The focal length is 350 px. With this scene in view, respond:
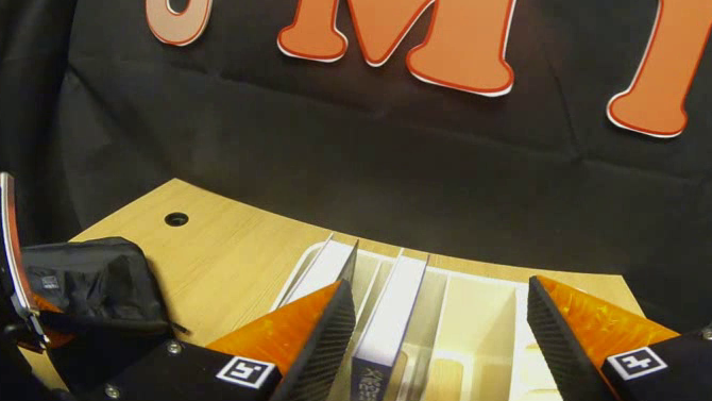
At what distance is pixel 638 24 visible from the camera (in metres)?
0.267

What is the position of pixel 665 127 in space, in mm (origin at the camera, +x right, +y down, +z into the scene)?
(447, -102, 333)

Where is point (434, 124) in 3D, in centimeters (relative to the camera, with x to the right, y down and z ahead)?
(11.1, -12.2, 46.9)

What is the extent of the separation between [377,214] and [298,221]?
193 mm

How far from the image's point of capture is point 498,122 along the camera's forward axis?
1.415ft

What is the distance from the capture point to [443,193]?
541mm

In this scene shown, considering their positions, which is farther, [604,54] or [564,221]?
[564,221]

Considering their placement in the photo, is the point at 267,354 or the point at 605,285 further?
the point at 605,285

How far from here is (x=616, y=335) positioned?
79 mm

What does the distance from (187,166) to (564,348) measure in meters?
0.814

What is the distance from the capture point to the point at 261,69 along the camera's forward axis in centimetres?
50.9

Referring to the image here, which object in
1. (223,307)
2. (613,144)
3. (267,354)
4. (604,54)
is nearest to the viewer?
(267,354)

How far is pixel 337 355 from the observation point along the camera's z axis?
0.123 metres

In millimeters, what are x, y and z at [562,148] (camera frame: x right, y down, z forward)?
(296, -78, 420)

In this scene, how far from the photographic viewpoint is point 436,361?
420 millimetres

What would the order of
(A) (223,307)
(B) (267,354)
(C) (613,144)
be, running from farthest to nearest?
(A) (223,307), (C) (613,144), (B) (267,354)

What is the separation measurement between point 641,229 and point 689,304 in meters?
0.392

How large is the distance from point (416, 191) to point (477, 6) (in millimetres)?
340

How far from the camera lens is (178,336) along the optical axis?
16.00 inches

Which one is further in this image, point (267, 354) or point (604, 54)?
point (604, 54)

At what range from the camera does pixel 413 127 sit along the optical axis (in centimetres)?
48.3

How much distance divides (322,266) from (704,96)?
575 mm

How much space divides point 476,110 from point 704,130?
385 millimetres
